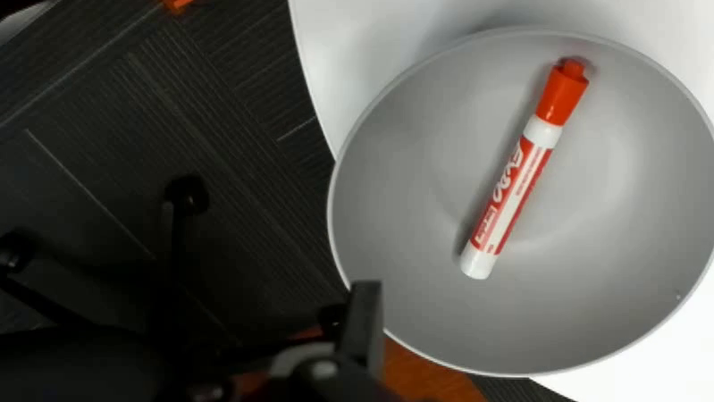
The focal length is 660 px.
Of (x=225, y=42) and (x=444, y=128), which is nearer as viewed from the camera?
(x=444, y=128)

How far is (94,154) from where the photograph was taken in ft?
3.952

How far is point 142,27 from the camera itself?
109.4 centimetres

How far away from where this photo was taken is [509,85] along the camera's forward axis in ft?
0.981

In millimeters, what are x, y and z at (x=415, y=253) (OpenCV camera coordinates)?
(29, 26, 320)

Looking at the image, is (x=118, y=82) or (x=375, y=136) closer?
(x=375, y=136)

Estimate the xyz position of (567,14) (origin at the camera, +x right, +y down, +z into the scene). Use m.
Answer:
(0.096, -0.085, 0.296)

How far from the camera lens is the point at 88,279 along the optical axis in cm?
132.9

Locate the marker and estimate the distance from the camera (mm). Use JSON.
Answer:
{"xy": [524, 168], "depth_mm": 297}

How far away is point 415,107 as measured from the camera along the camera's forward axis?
28.6 cm

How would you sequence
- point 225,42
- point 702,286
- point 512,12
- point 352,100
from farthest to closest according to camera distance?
point 225,42
point 702,286
point 352,100
point 512,12

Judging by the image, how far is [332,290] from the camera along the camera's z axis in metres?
1.281

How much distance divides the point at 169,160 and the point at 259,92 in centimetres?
21.0

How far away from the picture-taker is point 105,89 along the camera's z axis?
1.149 m

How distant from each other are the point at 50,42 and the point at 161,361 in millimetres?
579

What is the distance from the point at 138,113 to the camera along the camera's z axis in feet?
3.805

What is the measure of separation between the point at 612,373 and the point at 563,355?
11.2 centimetres

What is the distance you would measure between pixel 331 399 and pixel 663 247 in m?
0.244
